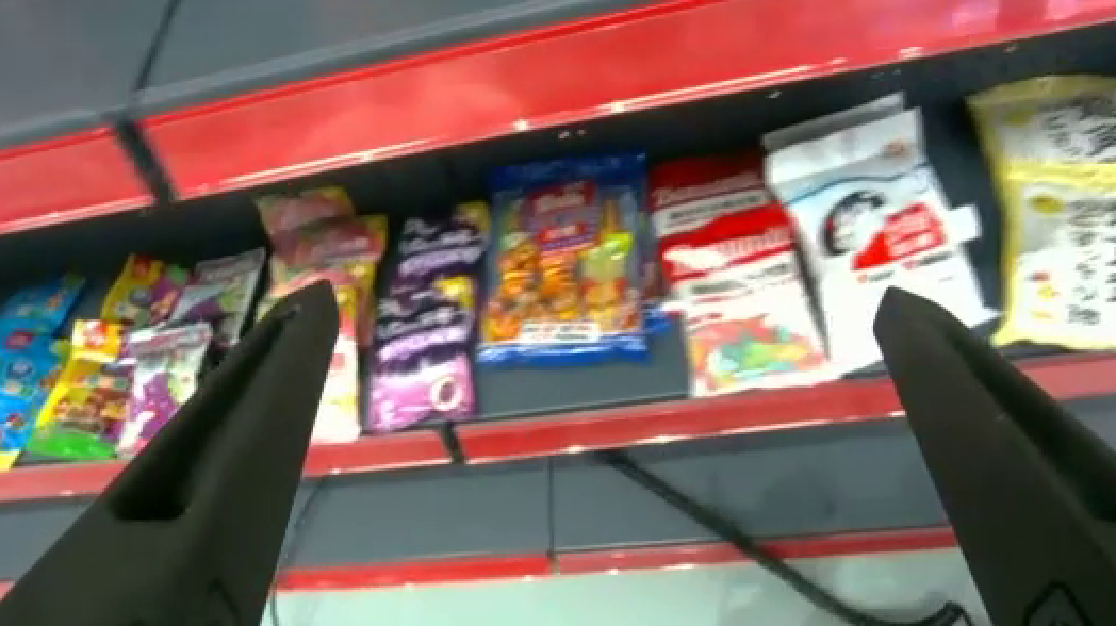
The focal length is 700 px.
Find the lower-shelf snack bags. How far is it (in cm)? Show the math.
Location: (561, 254)
Endpoints: (493, 259), (652, 259)
Span in the image = 652 − 493 = 159 px
True span ≈ 16.1 cm
Depth = focal length × true span / span in the image = 700 × 16.1 / 159 = 70.9 cm
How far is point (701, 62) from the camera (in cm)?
28.5
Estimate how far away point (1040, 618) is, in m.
0.083
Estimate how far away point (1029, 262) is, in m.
0.597
